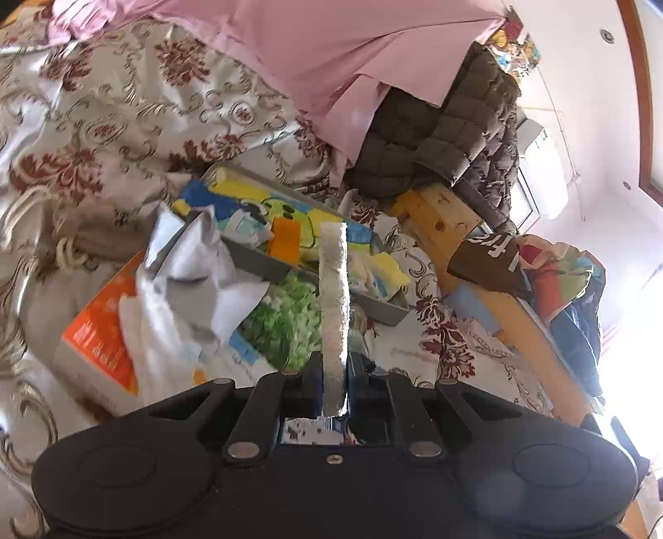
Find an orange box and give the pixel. [99, 339]
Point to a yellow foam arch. This image doesn't seem to have a yellow foam arch in it.
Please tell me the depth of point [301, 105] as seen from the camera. Maybe 0.881m.
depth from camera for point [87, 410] 0.143m.
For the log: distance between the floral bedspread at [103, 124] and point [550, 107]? 2.109m
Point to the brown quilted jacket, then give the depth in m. [448, 137], 0.694m
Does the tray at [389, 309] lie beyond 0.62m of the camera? no
